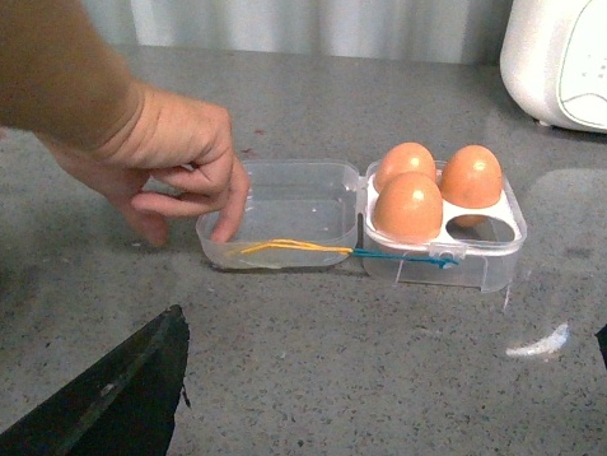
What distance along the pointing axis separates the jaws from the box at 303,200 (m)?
0.278 m along the approach axis.

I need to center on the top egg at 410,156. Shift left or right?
I'm going with right.

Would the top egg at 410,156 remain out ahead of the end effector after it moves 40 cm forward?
no

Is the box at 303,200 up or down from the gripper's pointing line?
You'd move down.

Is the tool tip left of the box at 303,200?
no

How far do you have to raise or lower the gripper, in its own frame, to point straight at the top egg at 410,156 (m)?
Shift 0.065 m down.

